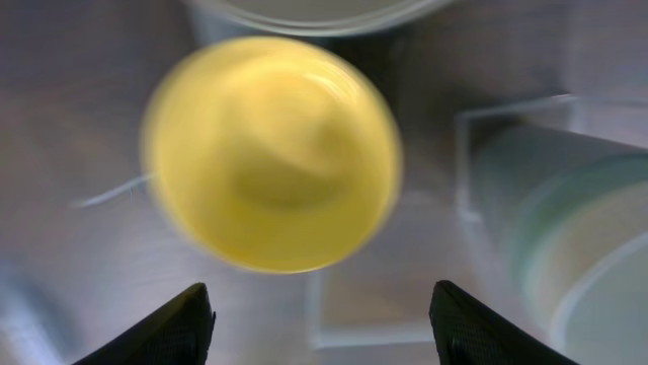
<question>How distant is the point at (353, 273) from the point at (446, 16)? (in inches)</question>
<answer>7.3 in</answer>
<question>quick check: the point at (353, 273) or the point at (27, 312) closer to cam?</question>
<answer>the point at (353, 273)</answer>
<question>How much distance separates the camera from the point at (49, 323)? (in inches)</question>
<answer>12.4 in</answer>
<question>What's the depth to the point at (596, 184)? (in inches)</question>
<answer>4.5 in</answer>
<question>How far does the camera sit from the point at (446, 16)? (in inches)</question>
<answer>7.2 in</answer>
<question>Please report the distance between the lens and the point at (25, 259). (in inches)</question>
<answer>11.3 in</answer>
